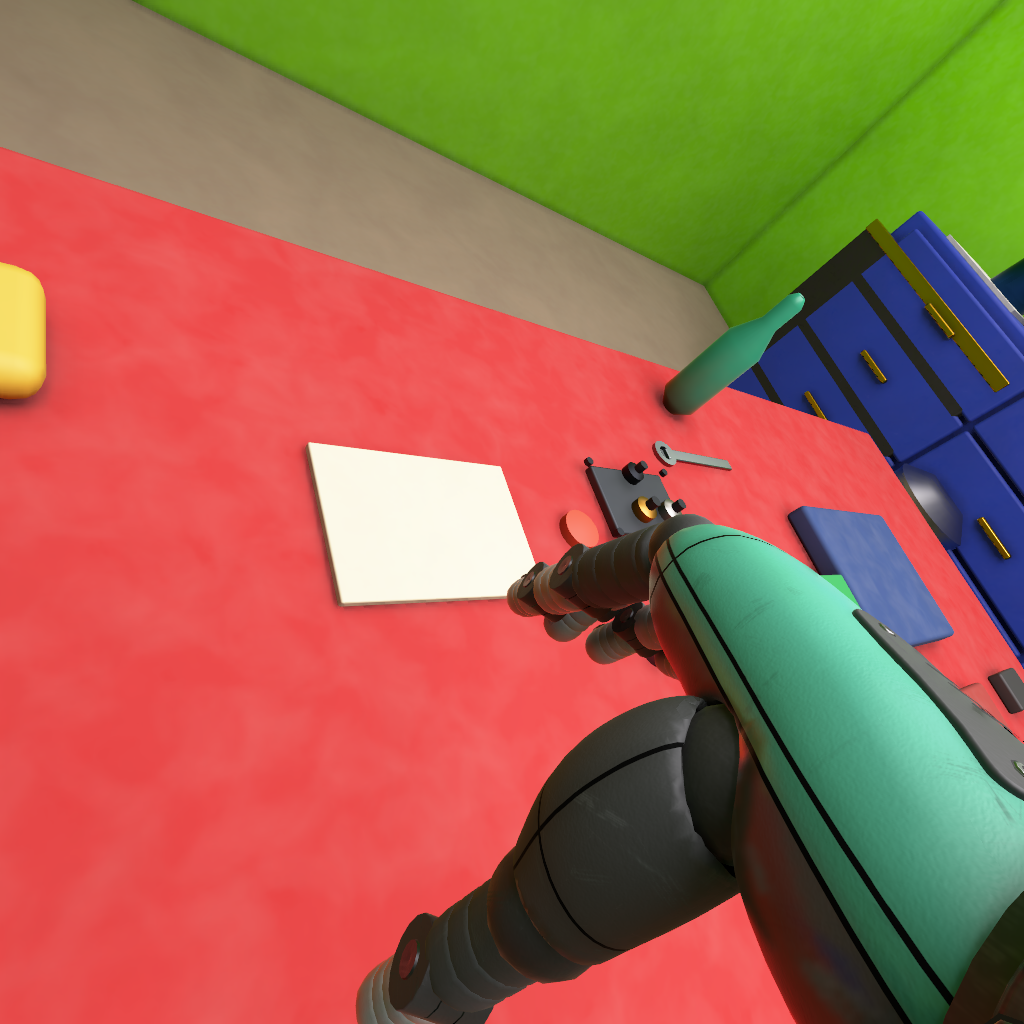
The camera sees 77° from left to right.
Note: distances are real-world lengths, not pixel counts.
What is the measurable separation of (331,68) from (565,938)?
9.573ft

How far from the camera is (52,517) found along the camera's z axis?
1.238 ft

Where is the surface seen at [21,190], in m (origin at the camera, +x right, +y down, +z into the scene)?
(-0.368, -0.241, 0.484)

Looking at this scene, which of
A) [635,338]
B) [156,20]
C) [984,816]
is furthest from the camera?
[635,338]

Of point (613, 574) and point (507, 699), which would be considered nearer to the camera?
point (613, 574)

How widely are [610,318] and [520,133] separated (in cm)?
88.6

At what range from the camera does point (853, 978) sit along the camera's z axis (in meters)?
0.063

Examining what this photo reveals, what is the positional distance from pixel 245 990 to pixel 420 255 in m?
2.261

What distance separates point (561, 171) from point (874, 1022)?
11.282 feet

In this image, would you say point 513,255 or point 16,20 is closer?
point 16,20

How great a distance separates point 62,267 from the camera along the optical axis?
470 mm

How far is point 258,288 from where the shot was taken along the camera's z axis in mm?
580

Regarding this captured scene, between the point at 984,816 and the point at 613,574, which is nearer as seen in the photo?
the point at 984,816

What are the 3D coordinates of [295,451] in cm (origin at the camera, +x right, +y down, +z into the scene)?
(-17.1, -4.8, 50.9)

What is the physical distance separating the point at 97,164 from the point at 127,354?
5.029 feet

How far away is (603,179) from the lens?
3177 mm

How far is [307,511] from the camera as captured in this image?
486 mm

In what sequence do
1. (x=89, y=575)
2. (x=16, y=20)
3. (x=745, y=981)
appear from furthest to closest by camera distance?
(x=16, y=20) > (x=745, y=981) > (x=89, y=575)

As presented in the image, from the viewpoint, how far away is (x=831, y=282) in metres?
2.654

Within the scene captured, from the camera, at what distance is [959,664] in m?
1.134

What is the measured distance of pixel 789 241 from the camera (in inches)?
146.41

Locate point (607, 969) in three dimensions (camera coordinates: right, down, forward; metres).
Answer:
(0.065, 0.309, 0.436)

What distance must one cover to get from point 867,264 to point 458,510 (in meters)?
2.643
